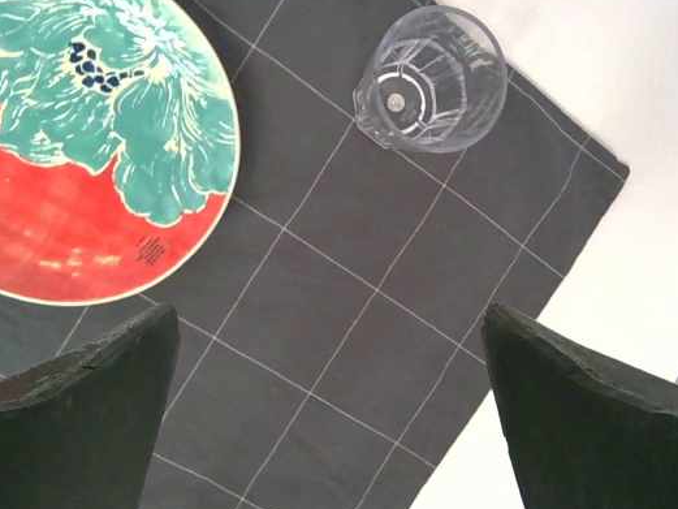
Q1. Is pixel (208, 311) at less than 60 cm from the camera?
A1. Yes.

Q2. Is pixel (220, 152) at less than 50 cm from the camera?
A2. Yes.

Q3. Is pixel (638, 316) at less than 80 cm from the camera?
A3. Yes.

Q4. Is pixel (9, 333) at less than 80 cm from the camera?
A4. Yes.

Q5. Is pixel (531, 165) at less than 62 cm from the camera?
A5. Yes.

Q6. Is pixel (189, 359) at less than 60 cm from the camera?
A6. Yes.

